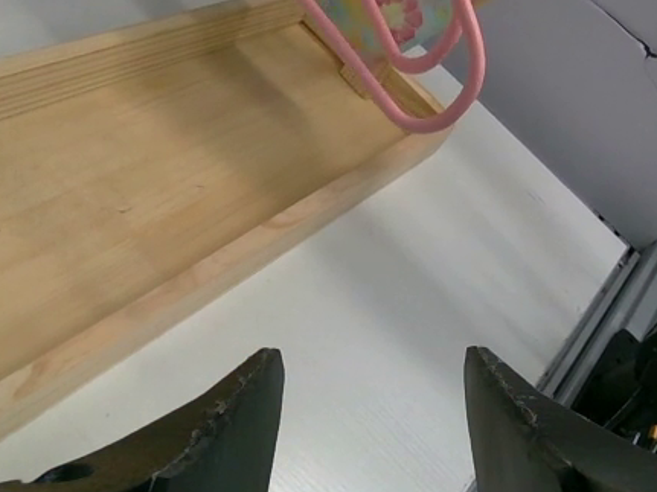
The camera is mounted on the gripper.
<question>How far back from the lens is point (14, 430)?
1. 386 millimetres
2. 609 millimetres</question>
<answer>1</answer>
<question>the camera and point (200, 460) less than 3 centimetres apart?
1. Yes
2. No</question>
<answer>2</answer>
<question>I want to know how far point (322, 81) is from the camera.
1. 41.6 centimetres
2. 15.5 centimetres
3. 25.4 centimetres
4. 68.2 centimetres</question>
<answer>4</answer>
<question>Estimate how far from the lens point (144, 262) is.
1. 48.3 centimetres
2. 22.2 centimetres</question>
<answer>1</answer>
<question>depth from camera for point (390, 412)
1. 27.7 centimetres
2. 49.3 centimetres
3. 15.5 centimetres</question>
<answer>2</answer>
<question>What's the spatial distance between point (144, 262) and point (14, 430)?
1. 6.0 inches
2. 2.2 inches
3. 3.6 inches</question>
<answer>1</answer>
